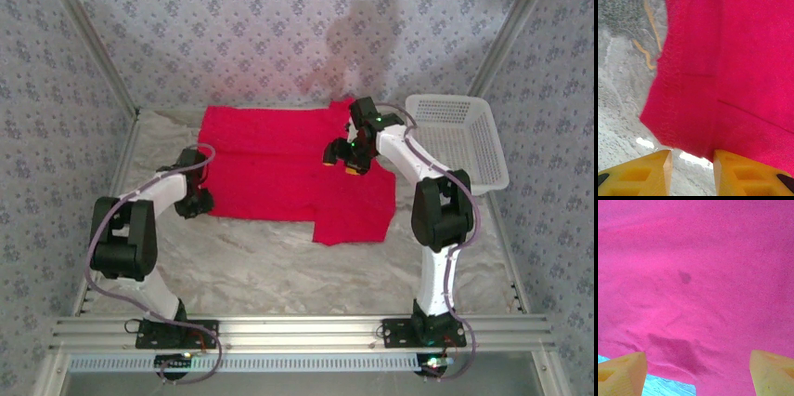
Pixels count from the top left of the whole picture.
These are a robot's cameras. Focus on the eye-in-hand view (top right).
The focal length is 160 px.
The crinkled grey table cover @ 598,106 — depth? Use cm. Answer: about 10.0 centimetres
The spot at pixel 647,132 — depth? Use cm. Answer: about 10.4 centimetres
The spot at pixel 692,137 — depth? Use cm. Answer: about 10.4 centimetres
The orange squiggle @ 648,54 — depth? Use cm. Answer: about 9.3 centimetres
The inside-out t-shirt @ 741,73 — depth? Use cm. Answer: about 9.5 centimetres
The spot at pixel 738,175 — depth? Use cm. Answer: about 7.2 centimetres
